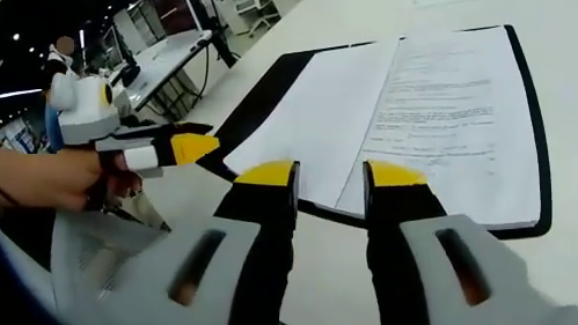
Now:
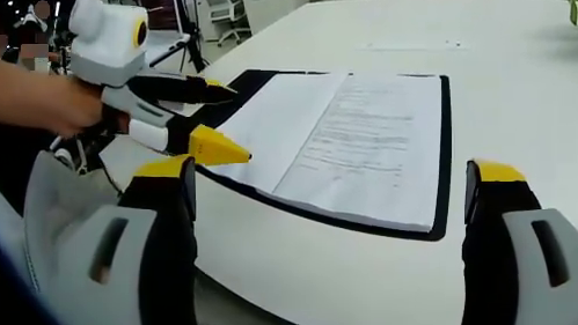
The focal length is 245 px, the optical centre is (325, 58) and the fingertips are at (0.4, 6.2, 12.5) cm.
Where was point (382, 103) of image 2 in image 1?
[449, 68]
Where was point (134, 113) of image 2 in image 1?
[127, 146]
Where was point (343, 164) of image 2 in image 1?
[420, 155]
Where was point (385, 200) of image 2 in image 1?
[482, 195]
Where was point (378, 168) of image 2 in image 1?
[465, 153]
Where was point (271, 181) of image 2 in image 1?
[333, 189]
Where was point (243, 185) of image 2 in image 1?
[299, 200]
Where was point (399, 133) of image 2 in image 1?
[479, 103]
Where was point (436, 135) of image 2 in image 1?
[521, 99]
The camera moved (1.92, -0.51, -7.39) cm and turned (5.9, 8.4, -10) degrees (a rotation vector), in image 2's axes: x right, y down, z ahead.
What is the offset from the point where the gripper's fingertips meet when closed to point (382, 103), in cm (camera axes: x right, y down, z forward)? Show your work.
Same point in image 1: (449, 68)
Lens distortion: too large to triangulate
Depth by eye ≈ 38.0 cm
Right of the camera ≈ 9.2 cm
Down from the camera ≈ 7.3 cm
From the fingertips = (right, down, depth) - fingertips = (9.2, 7.3, 38.0) - (0.4, 6.2, 12.5) = (8.8, 1.1, 25.5) cm
Would closing now pinch that exact spot? no
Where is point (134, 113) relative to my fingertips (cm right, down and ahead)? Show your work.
Same point in image 1: (127, 146)
Lens distortion: too large to triangulate
Depth by eye ≈ 14.2 cm
Right of the camera ≈ -14.6 cm
Down from the camera ≈ 4.3 cm
From the fingertips = (right, down, depth) - fingertips = (-14.6, 4.3, 14.2) - (0.4, 6.2, 12.5) = (-15.0, -1.9, 1.7) cm
Would closing now pinch that exact spot? no
